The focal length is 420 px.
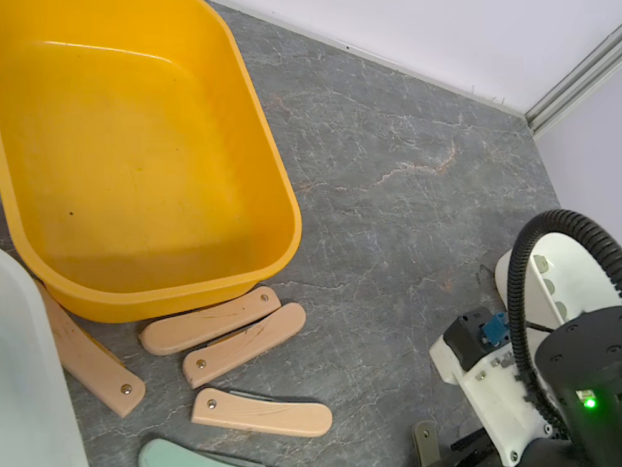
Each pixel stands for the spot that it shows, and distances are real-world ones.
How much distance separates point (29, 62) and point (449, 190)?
42.2cm

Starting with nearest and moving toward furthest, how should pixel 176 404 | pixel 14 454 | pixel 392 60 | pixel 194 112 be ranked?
1. pixel 14 454
2. pixel 176 404
3. pixel 194 112
4. pixel 392 60

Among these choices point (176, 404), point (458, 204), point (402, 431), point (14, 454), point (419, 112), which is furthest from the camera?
point (419, 112)

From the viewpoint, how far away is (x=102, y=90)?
0.375 metres

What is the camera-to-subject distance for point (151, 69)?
0.403 metres

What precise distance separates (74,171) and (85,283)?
0.082 m

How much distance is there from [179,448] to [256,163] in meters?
0.201

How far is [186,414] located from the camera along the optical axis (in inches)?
11.08

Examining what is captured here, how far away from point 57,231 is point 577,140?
75.8 cm

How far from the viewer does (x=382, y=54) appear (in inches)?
23.79

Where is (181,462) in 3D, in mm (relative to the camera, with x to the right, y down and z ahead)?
(-78, 133, 259)

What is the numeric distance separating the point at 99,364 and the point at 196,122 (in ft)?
0.694

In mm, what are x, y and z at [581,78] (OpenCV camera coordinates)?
(463, -245, 687)

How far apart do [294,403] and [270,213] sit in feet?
0.452

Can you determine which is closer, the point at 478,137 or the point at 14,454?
the point at 14,454

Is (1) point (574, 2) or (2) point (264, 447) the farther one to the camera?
(1) point (574, 2)

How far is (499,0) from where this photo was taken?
578 millimetres

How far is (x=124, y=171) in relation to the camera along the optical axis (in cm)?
34.9

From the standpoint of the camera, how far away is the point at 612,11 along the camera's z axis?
616 millimetres

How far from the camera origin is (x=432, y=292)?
43.0 centimetres

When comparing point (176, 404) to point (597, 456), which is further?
point (176, 404)

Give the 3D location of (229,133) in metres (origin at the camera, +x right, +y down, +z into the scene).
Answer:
(-0.065, -0.077, 0.382)

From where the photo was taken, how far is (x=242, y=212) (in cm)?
36.4
